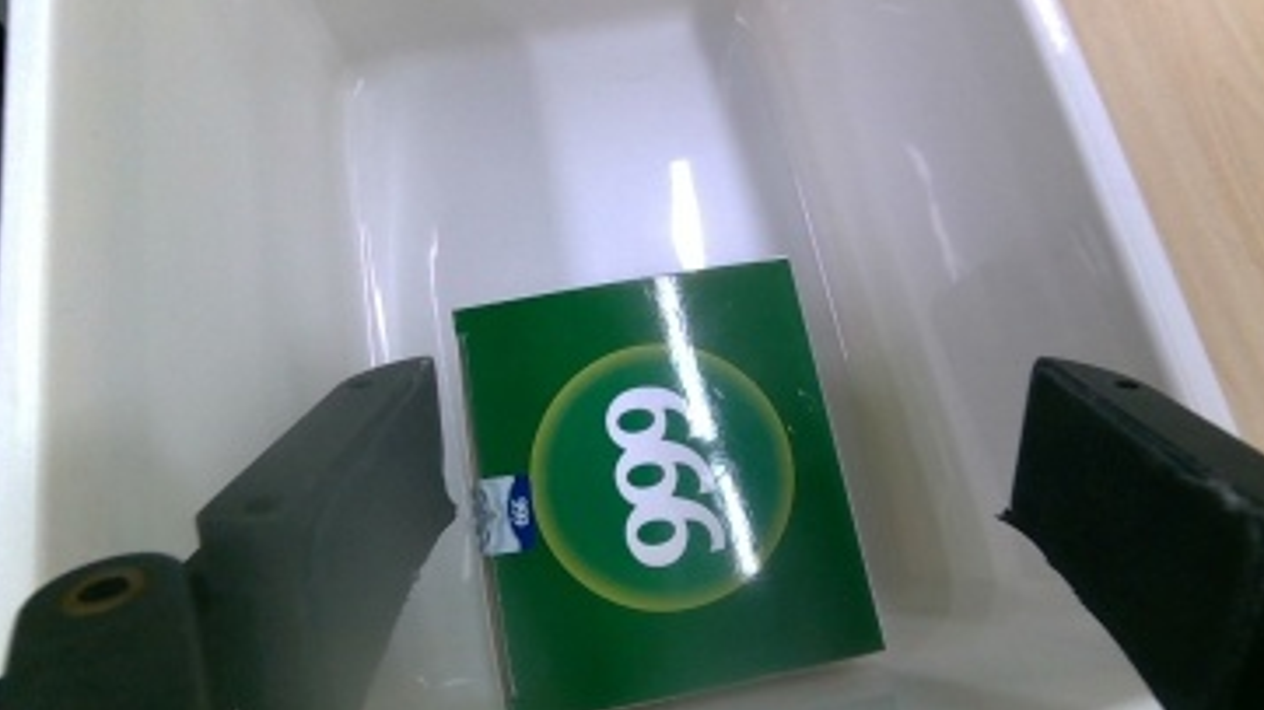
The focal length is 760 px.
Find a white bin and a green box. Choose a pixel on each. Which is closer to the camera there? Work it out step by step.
White bin: at (365, 131), depth ≈ 26.2 cm
Green box: at (681, 589), depth ≈ 14.8 cm
Compare the depths: 14.8 < 26.2
Answer: green box
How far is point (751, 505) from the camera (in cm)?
15.3
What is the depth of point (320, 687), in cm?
6.8
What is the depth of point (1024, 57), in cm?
14.3
